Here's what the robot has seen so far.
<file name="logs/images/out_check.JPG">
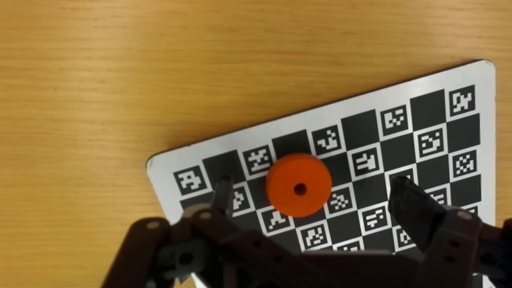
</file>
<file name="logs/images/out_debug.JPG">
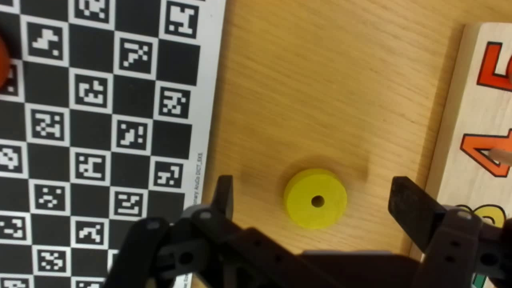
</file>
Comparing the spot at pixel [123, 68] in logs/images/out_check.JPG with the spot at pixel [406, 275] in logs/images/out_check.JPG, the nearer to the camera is the spot at pixel [406, 275] in logs/images/out_check.JPG.
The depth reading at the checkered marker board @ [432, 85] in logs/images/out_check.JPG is 6.4 inches.
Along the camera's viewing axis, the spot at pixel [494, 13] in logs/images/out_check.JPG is 6.1 inches out.
